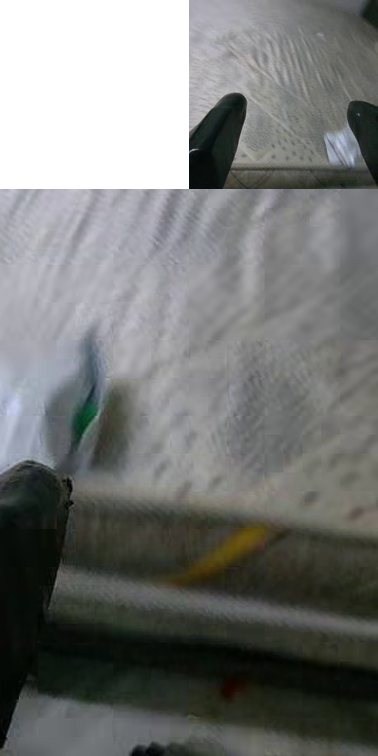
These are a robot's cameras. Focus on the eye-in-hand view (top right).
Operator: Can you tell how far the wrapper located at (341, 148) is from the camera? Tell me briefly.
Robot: Around 330 mm.
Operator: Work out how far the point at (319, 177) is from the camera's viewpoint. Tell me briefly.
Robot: I'd estimate 312 mm.
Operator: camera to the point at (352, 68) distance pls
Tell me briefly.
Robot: Estimated at 648 mm.
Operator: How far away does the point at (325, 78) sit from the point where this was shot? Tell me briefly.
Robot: That's 539 mm.
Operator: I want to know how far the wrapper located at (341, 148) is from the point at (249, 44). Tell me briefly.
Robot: Best guess: 450 mm.
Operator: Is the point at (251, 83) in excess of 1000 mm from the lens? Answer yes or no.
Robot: No
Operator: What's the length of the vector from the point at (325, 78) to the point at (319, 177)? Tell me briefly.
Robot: Approximately 321 mm.
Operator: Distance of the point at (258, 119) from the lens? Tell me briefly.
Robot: Looks like 354 mm.
